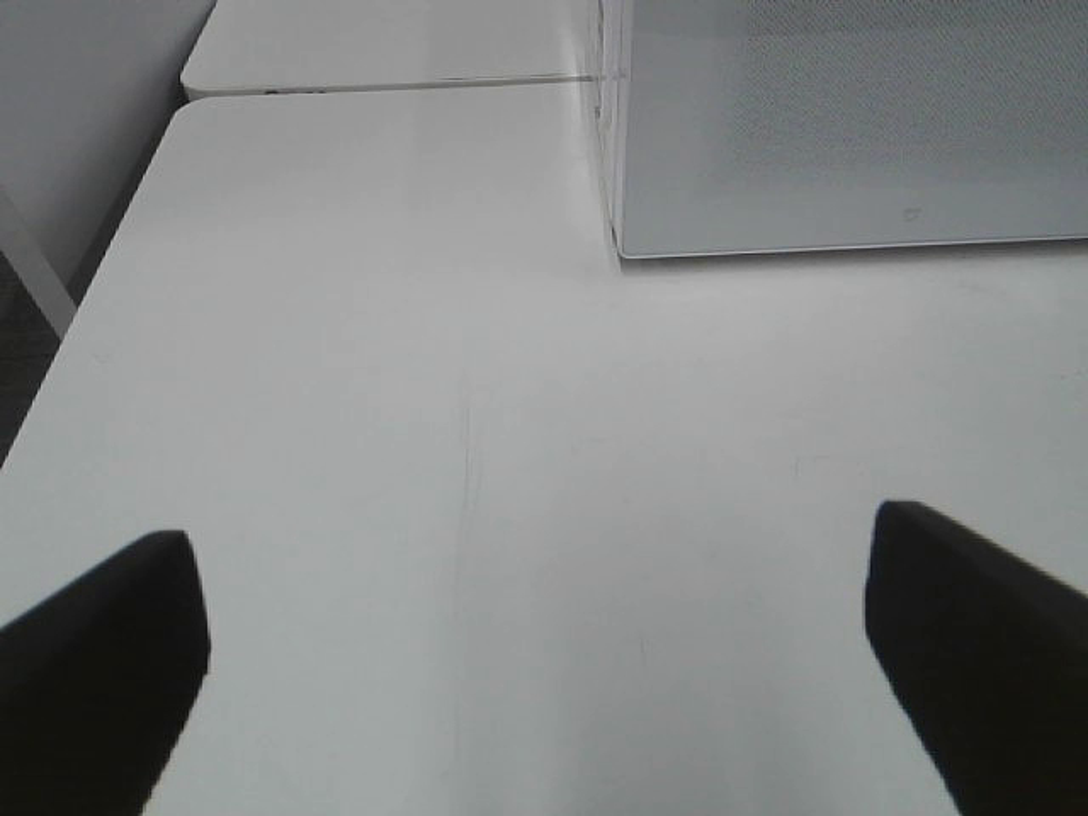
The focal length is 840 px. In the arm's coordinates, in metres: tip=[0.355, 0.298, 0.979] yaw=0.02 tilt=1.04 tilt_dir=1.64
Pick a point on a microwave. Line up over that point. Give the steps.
Microwave: pixel (769, 126)
Going straight down, the gripper lands: below the picture
Gap right in the picture: about 0.117 m
Gap up in the picture: about 0.341 m
Picture right, in the arm's axes = (cos(yaw), sin(yaw)) = (cos(0.02), sin(0.02)) = (1.000, 0.020)
Picture up, in the arm's axes = (-sin(yaw), cos(yaw)) = (-0.020, 1.000)
Move = gap right * picture right + gap up * picture up = 0.117 * (1.000, 0.020) + 0.341 * (-0.020, 1.000) = (0.110, 0.343) m
Goal = tip + move = (0.355, 0.298) + (0.110, 0.343) = (0.465, 0.641) m
Length of the move = sqrt(0.110^2 + 0.343^2) = 0.360 m
Already lined up (within 0.02 m)? 0.360 >= 0.02, so no
